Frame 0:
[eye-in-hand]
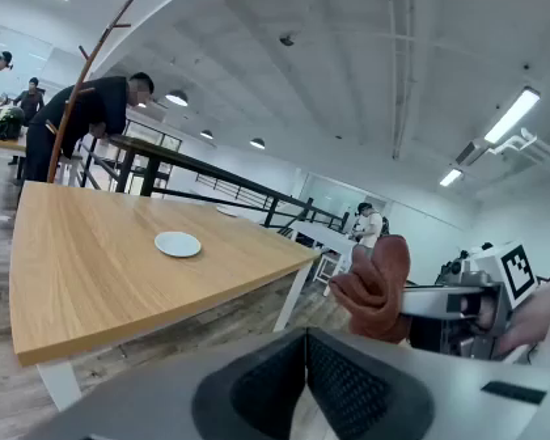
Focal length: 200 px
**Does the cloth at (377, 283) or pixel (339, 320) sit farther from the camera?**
pixel (339, 320)

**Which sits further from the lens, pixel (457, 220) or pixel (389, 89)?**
pixel (457, 220)

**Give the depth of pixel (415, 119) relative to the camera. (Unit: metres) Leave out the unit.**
3.13

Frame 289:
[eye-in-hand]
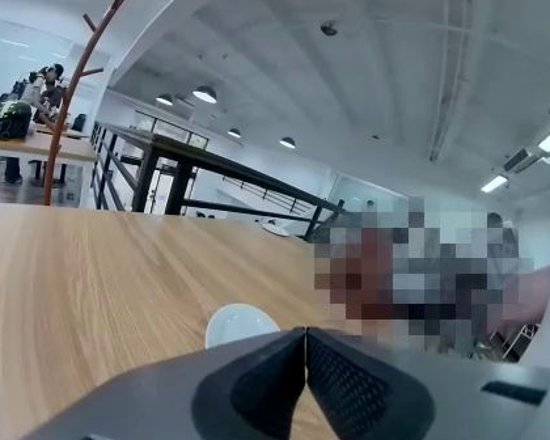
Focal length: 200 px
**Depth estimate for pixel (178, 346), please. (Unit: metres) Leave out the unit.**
0.23

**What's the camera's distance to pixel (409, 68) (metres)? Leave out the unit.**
2.35

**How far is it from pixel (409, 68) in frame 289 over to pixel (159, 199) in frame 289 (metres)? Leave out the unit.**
5.99

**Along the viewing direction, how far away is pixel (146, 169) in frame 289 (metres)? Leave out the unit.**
0.70

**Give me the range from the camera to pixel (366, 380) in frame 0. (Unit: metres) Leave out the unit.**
0.06

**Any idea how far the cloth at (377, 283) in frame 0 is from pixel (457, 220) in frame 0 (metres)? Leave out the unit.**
6.44

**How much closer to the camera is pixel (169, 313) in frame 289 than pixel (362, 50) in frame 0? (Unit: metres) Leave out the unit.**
2.12

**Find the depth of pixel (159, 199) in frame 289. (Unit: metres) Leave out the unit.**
4.82

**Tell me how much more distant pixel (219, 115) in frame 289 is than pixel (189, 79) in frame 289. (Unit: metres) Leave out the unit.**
1.79

